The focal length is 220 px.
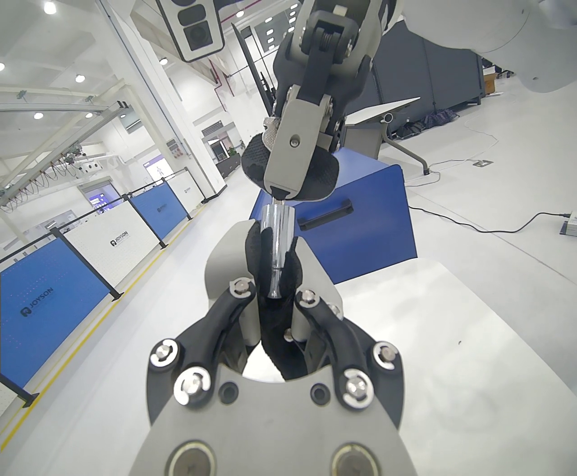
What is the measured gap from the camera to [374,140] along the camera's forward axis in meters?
2.172

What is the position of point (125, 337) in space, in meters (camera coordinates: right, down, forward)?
(-1.424, 0.908, 1.972)

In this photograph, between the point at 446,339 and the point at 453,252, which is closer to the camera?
the point at 446,339

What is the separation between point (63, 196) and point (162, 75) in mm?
3528

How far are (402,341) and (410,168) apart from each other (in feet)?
9.090

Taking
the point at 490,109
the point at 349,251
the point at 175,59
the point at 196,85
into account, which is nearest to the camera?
the point at 349,251

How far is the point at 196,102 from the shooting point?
22.363ft

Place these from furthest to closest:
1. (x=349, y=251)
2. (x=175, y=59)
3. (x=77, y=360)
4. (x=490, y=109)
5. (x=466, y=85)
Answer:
(x=175, y=59)
(x=466, y=85)
(x=490, y=109)
(x=77, y=360)
(x=349, y=251)

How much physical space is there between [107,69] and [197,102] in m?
2.682

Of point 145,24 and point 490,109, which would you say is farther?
point 145,24

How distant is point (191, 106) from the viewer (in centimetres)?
682.8

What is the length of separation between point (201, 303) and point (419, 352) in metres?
1.875

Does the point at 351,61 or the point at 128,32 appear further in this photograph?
the point at 128,32

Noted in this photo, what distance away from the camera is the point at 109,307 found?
2819 millimetres

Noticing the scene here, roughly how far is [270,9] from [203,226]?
605.7 cm

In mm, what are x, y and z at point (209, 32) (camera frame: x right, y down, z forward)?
(-46, -144, 139)

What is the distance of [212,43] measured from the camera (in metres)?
0.147

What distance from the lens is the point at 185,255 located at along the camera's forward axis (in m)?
3.290

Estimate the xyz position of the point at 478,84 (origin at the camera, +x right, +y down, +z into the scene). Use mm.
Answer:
(3564, -2782, 3456)

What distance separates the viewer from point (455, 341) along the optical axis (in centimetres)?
33.1

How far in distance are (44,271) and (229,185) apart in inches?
215.89

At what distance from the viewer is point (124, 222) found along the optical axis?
11.759 ft

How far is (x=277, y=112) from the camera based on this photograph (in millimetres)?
118
